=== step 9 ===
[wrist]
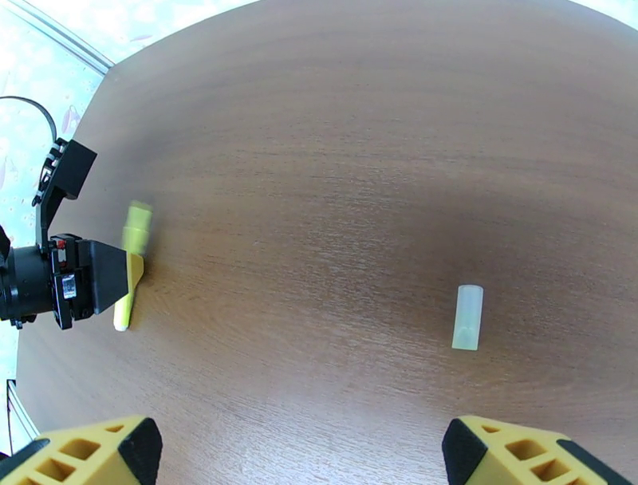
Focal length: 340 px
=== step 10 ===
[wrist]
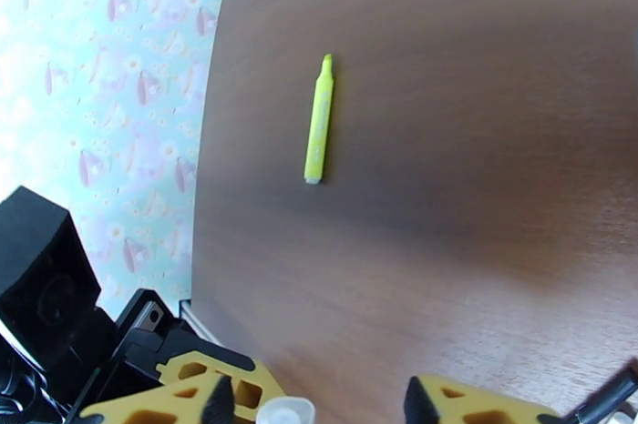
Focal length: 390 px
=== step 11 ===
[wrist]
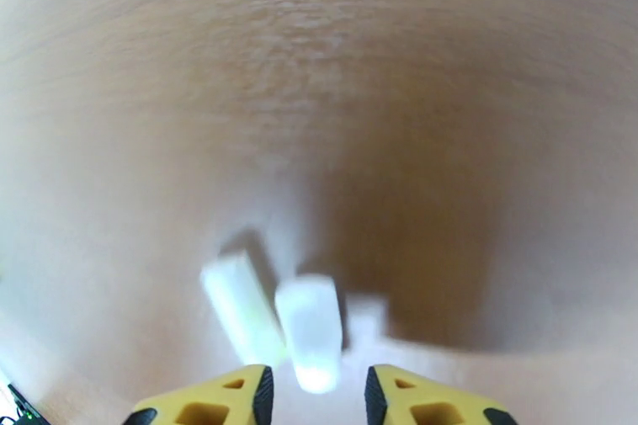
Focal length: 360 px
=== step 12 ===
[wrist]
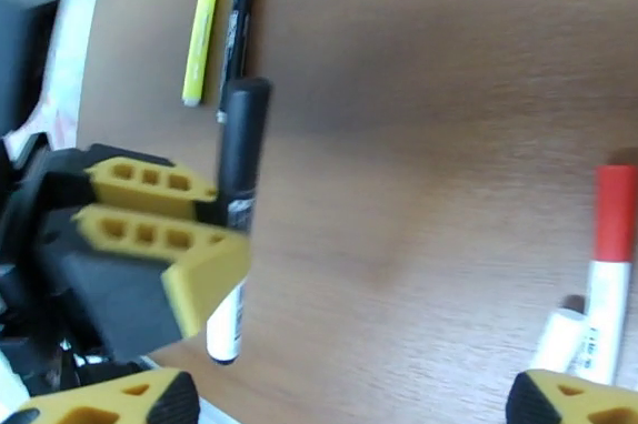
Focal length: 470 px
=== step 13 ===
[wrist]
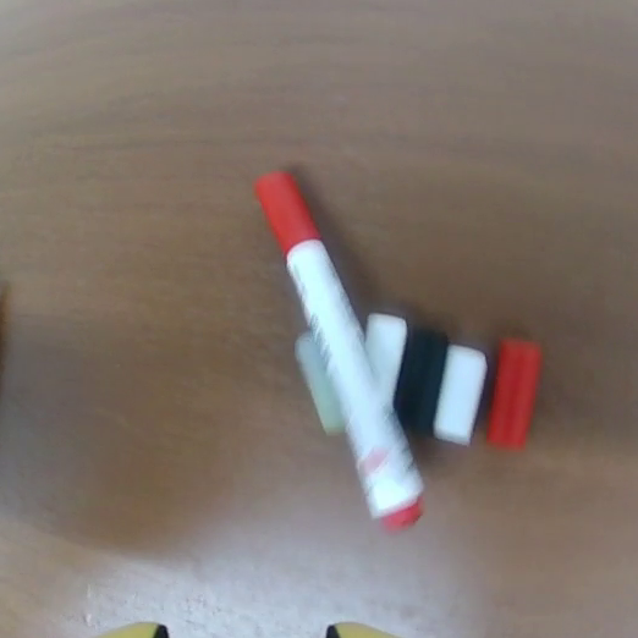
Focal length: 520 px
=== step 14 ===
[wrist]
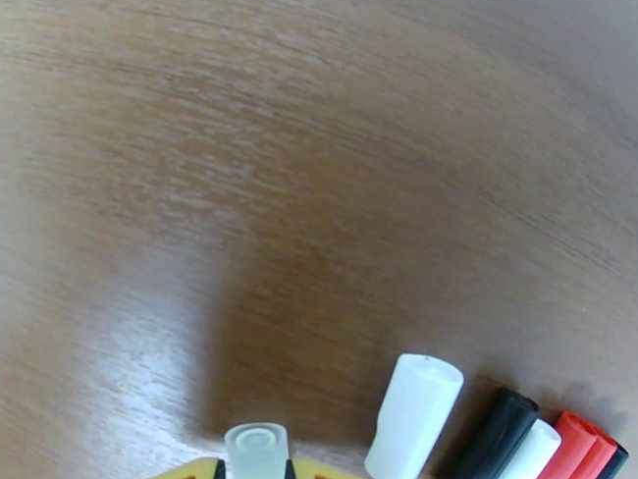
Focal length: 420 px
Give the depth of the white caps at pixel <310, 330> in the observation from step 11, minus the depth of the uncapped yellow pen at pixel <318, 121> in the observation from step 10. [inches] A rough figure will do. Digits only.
-10
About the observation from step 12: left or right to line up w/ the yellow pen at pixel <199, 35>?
left
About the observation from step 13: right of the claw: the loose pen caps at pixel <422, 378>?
yes
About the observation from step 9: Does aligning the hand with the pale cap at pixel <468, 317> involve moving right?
yes
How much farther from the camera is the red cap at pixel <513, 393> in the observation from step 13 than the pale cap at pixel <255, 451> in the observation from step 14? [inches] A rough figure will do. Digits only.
3
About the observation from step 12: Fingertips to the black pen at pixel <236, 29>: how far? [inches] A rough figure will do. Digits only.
11
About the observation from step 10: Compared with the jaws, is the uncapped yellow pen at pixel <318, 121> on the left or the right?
left
